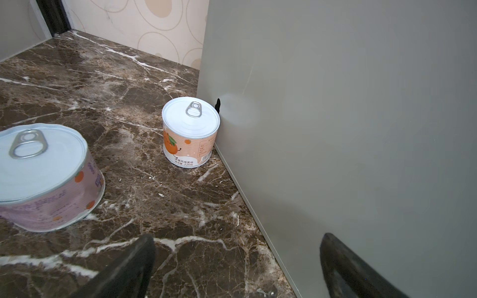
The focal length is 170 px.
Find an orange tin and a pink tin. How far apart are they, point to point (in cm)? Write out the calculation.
Orange tin: pixel (190, 132), depth: about 20.8 cm
Pink tin: pixel (46, 178), depth: about 13.4 cm
Offset across the image: about 10.5 cm
Depth offset = 20.8 - 13.4 = 7.4 cm
Total distance = sqrt(offset across the image^2 + depth offset^2) = sqrt(10.5^2 + 7.4^2) = 12.8 cm
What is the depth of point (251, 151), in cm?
19.8
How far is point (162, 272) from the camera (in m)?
0.17
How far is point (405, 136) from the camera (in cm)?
8.7
